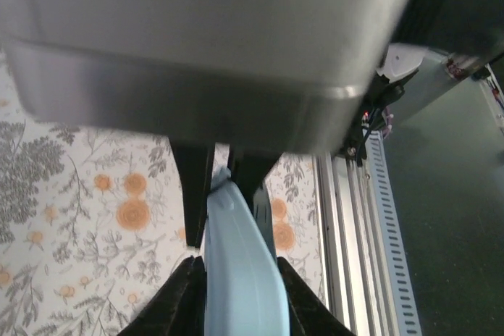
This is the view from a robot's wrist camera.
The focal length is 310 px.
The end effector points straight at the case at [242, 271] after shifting 2 millimeters right and 17 millimeters up.
